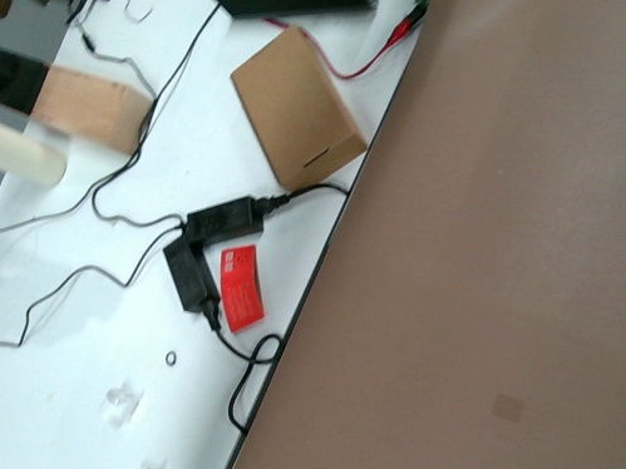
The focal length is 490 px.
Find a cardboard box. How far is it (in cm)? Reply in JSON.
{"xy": [297, 105], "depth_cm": 62.3}
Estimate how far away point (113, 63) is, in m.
0.84
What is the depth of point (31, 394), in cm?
78.5
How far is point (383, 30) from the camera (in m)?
0.65
